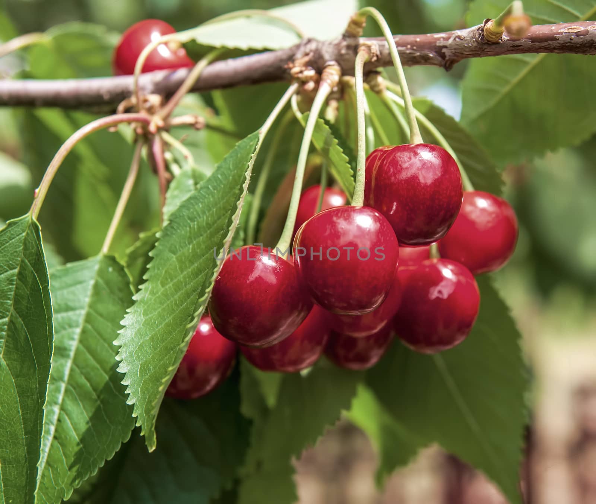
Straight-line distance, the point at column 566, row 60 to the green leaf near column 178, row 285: 5.3 inches.
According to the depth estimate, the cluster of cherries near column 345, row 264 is 7.5 inches from the camera.
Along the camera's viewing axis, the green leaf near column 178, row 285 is 8.0 inches out.
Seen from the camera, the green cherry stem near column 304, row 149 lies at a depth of 8.3 inches.
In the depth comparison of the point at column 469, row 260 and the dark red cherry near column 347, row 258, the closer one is the dark red cherry near column 347, row 258.
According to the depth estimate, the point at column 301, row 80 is 9.5 inches from the camera.
